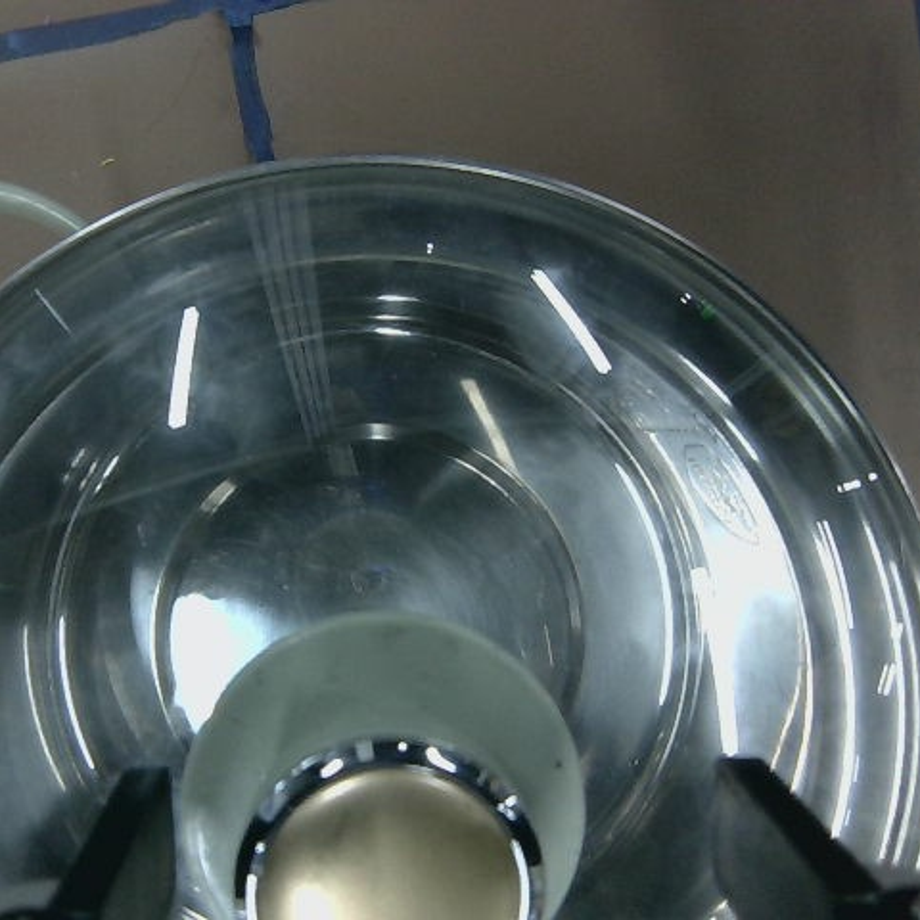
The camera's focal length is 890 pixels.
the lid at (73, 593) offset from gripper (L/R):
0.093 meters left
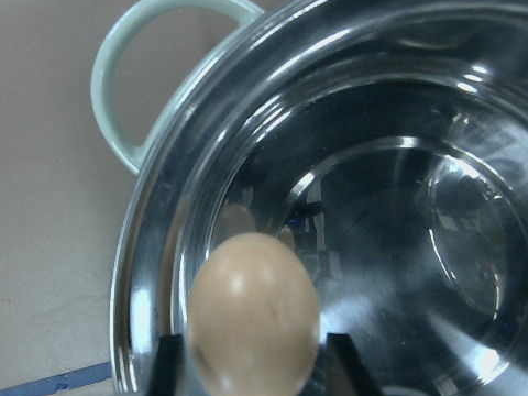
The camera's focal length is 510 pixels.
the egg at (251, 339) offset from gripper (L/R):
0.002 meters left
